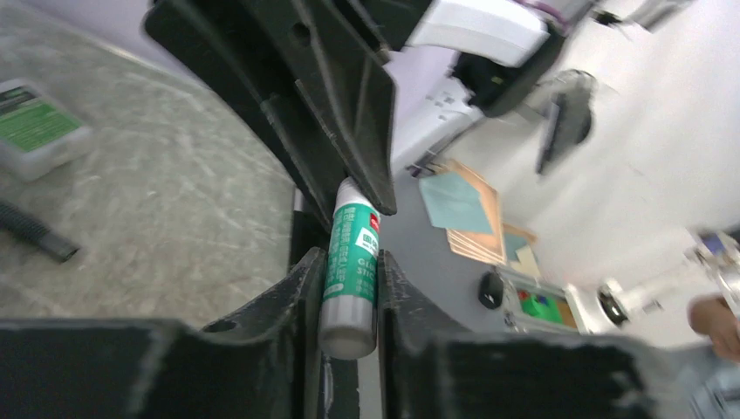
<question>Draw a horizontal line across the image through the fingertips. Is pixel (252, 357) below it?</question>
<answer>Yes</answer>
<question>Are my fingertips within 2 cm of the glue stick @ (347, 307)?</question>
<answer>No</answer>
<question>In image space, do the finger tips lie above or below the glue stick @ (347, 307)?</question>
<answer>Above</answer>
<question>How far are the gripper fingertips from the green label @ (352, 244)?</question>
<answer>~0.6 in</answer>
